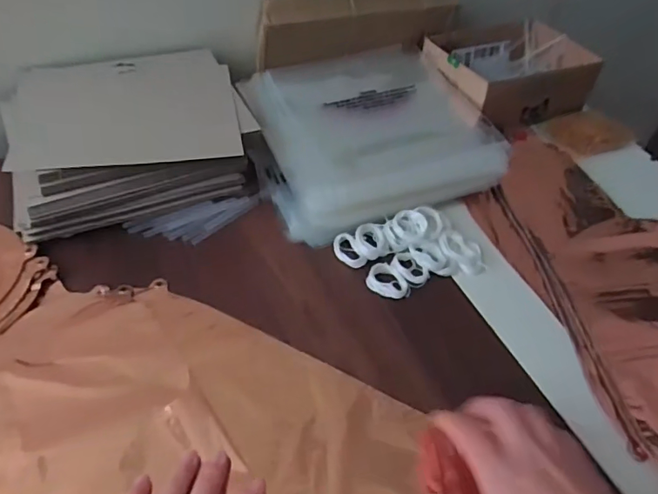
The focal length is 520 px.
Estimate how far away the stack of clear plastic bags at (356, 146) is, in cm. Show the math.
Opposite edges: (275, 202), (495, 127)
Actual size ~ 25.4 cm
Apparent size = sqrt((495 - 275)**2 + (202 - 127)**2) = 232 px
Distance from the camera = focal length * actual size / apparent size = 520 * 25.4 / 232 = 56.9 cm
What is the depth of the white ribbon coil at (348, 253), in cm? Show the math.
Opposite edges: (338, 235), (358, 268)
Actual size ~ 3.6 cm
Apparent size = sqrt((358 - 338)**2 + (268 - 235)**2) = 39 px
Distance from the camera = focal length * actual size / apparent size = 520 * 3.6 / 39 = 48.0 cm
